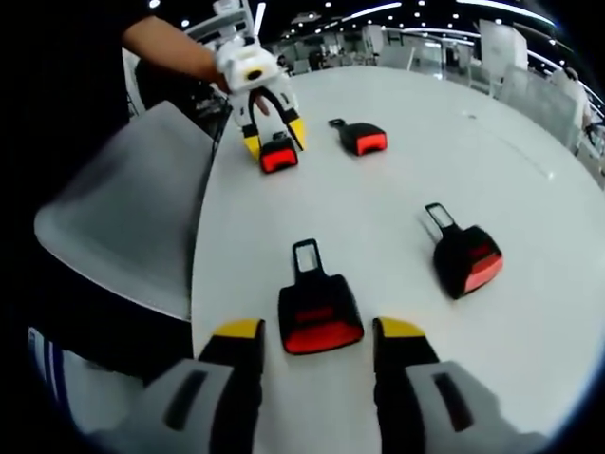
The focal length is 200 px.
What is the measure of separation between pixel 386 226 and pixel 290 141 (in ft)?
0.592

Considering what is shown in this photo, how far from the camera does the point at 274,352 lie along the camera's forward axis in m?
0.123

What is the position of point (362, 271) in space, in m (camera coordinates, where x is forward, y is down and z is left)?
(0.149, 0.034, -0.046)

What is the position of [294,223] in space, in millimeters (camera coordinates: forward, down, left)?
(199, -3, 7)

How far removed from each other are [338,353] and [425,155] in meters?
0.263

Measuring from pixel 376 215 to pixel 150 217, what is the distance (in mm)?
264

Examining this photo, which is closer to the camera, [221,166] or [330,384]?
[330,384]

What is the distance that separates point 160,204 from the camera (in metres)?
0.232

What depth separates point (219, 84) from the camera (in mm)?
260

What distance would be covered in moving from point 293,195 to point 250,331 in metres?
0.164

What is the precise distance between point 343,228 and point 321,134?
0.719 feet

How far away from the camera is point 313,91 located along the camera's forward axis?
0.623 metres

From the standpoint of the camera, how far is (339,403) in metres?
0.090

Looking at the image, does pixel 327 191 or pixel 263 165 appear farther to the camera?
pixel 263 165

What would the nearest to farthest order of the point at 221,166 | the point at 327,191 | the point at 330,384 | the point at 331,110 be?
the point at 330,384 → the point at 327,191 → the point at 221,166 → the point at 331,110

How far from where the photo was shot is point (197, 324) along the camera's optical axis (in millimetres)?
149

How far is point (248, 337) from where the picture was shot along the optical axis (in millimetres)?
86

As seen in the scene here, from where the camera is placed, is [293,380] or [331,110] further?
[331,110]

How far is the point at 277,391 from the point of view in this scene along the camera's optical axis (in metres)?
0.102

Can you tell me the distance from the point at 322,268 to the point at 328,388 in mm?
89

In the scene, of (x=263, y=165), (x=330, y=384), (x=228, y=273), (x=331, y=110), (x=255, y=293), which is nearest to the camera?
(x=330, y=384)

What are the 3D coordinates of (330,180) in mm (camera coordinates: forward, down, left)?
(231, -54, -33)

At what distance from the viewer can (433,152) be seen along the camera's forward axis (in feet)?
0.758
